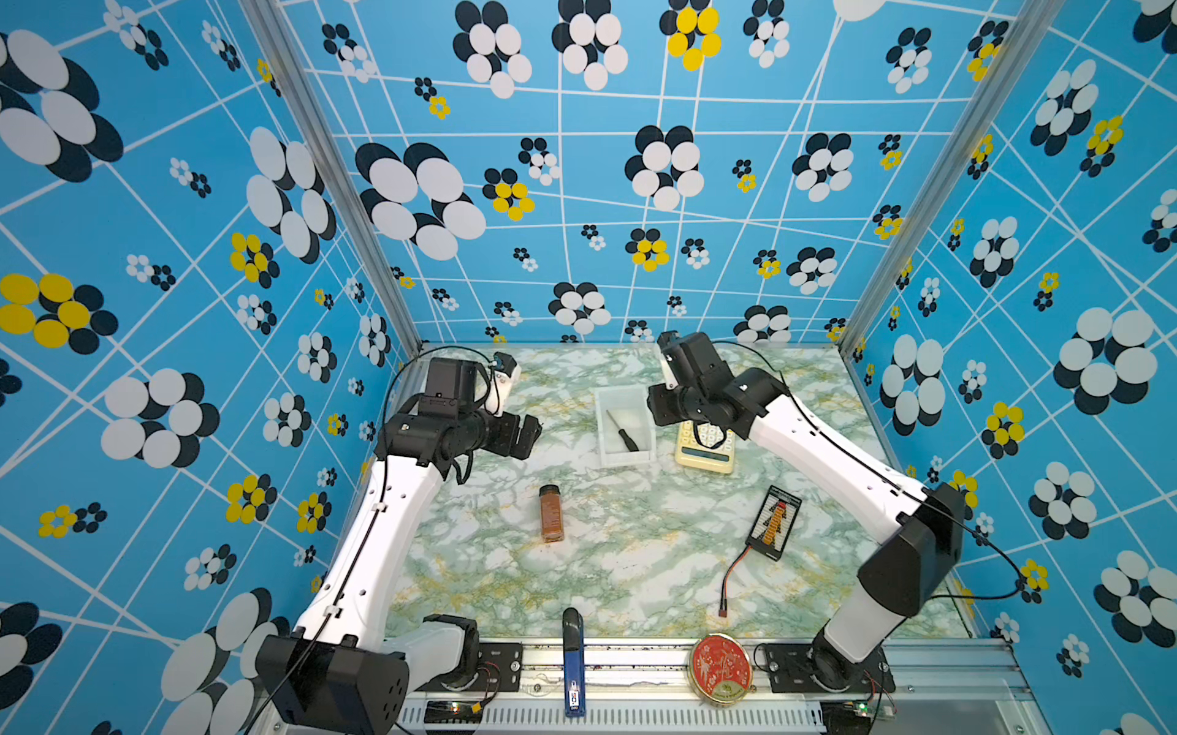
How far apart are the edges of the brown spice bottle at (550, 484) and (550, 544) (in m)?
0.118
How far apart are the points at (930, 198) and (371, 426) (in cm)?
130.8
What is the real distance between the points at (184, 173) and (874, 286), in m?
1.306
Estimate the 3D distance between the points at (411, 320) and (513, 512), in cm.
60.9
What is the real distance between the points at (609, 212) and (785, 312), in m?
0.547
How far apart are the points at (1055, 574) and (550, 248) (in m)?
1.078
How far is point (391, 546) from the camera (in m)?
0.438
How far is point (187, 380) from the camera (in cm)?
59.5
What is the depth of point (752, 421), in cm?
54.3
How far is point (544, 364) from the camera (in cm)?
119.0
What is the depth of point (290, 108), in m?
0.781
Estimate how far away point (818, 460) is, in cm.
49.8
